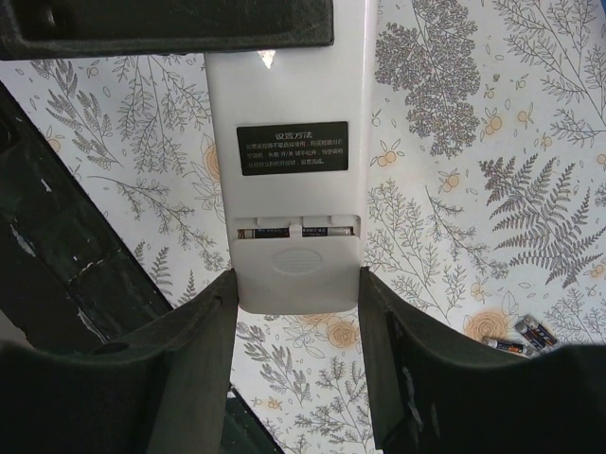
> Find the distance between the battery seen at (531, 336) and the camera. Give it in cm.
35.7
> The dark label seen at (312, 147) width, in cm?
1.6
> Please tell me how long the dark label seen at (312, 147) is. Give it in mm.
36
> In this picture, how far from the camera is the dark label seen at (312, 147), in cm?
12.3
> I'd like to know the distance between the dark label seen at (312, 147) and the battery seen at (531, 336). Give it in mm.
345
